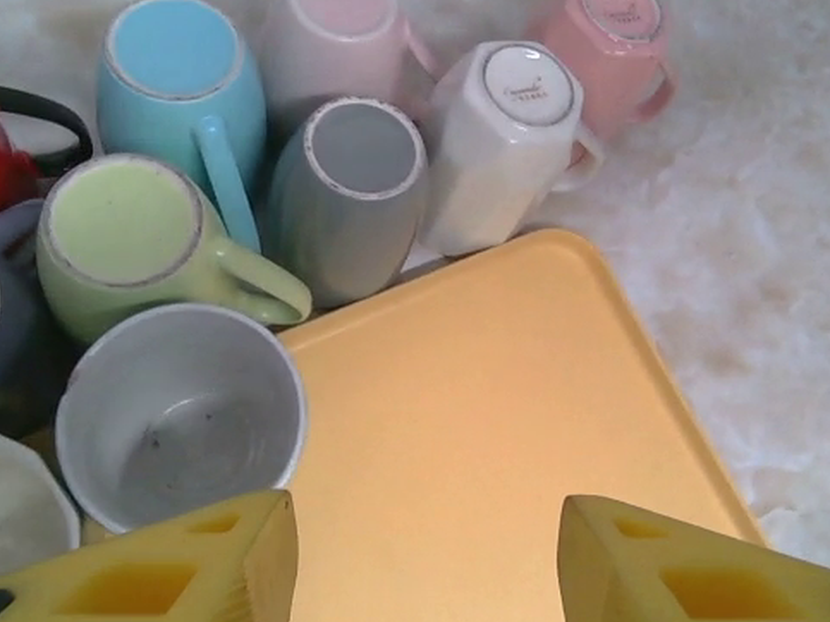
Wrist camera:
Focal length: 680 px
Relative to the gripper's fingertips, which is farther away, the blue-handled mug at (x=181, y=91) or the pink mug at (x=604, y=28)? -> The pink mug
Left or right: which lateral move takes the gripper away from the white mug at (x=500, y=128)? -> Left
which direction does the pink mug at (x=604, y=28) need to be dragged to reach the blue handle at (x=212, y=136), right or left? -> Left
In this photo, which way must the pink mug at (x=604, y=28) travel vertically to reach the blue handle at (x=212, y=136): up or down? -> Down
